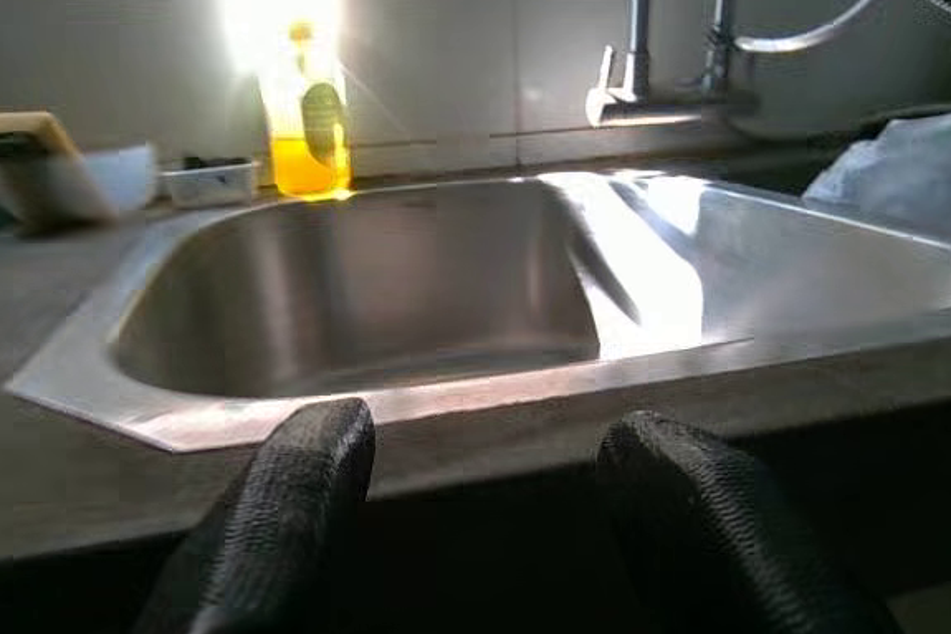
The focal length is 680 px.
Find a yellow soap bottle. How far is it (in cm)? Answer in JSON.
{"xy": [301, 83], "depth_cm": 58.3}
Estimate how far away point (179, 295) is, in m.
0.439
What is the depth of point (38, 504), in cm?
17.3
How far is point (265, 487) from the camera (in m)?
0.071
